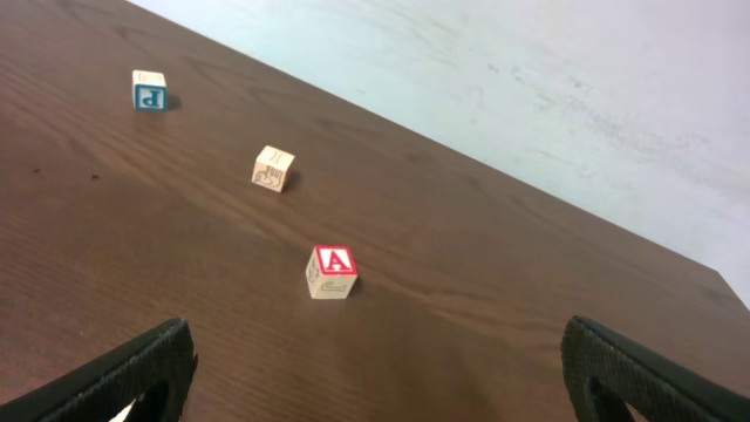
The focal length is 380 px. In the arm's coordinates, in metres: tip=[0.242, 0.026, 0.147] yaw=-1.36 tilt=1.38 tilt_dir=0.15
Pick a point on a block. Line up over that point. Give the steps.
Block: pixel (332, 267)
Going straight down, the gripper lands: below the picture
Gap right in the picture ≈ 0.010 m
Gap up in the picture ≈ 0.151 m
Picture right, in the arm's axes = (cos(yaw), sin(yaw)) = (cos(-1.36), sin(-1.36)) = (0.209, -0.978)
Picture up, in the arm's axes = (-sin(yaw), cos(yaw)) = (0.978, 0.209)
Move = gap right × picture right + gap up × picture up = 0.010 × (0.209, -0.978) + 0.151 × (0.978, 0.209) = (0.150, 0.022) m
Goal = tip + move = (0.242, 0.026) + (0.150, 0.022) = (0.392, 0.048) m
Distance to move = √(0.150² + 0.022²) = 0.152 m
Lined up before the move (within 0.02 m)? 0.152 ≥ 0.02, so no
